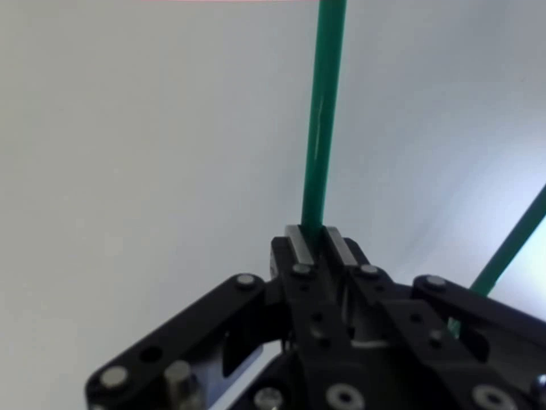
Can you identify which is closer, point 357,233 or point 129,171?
point 129,171

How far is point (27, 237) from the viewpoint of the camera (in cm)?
16.4

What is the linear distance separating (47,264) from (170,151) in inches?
3.15

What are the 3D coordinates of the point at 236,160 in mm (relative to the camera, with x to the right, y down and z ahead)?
(-18, -22, 192)

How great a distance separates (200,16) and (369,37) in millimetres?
84

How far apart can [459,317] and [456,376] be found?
3.9 centimetres

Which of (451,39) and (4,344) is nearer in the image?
(4,344)

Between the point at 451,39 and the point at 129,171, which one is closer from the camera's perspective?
the point at 129,171

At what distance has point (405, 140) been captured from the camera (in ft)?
0.781

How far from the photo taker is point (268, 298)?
4.79 inches

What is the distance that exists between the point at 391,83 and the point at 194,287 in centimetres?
15.6

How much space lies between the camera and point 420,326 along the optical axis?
9.6cm

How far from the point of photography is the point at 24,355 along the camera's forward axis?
0.648 feet

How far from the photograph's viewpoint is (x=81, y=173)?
0.160m

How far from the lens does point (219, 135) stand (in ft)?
0.592

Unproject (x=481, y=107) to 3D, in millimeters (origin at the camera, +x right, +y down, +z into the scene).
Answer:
(126, -59, 251)

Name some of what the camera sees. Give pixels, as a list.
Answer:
- green plastic hanger (322, 125)

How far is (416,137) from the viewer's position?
0.790ft
